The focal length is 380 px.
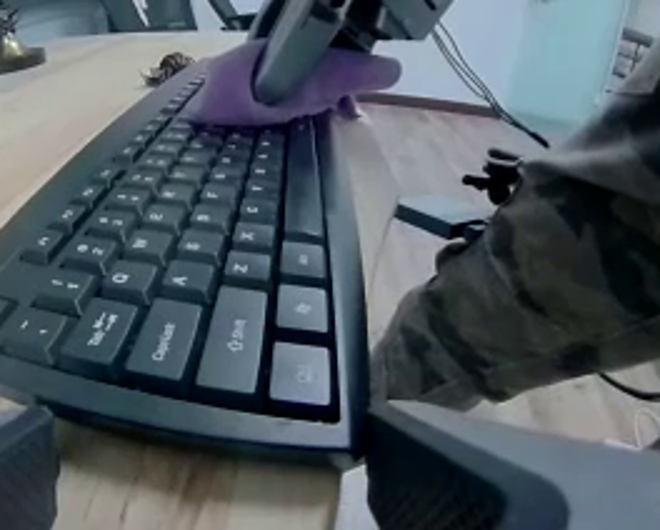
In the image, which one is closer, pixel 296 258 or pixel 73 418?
pixel 73 418

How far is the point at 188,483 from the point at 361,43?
302 mm

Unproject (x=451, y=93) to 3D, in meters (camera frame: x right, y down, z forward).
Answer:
(1.090, -1.429, 3.134)

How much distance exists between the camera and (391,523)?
8.0cm

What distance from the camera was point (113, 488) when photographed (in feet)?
0.29

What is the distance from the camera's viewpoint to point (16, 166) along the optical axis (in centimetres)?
19.6

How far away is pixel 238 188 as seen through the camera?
13.6cm

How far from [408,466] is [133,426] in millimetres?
59

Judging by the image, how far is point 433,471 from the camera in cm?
6.7

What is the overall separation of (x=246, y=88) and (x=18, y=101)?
311mm

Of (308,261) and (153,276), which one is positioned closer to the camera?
(153,276)

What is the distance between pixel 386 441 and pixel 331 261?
0.06 meters

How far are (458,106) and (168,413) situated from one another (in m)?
3.62

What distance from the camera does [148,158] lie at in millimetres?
135

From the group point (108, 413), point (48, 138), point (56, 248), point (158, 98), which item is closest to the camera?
point (108, 413)

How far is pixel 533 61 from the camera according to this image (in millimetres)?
2734

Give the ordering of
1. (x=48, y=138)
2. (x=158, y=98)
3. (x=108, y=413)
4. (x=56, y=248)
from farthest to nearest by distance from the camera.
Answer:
(x=48, y=138)
(x=158, y=98)
(x=56, y=248)
(x=108, y=413)

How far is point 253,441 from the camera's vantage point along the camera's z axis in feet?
0.26

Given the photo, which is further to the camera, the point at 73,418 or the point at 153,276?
the point at 153,276

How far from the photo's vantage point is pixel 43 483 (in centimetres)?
6.2

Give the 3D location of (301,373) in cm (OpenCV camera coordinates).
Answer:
(-0.7, 2.8, 9.7)

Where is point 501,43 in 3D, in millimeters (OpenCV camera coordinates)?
(1450, -1700, 2770)

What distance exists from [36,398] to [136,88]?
0.39 m
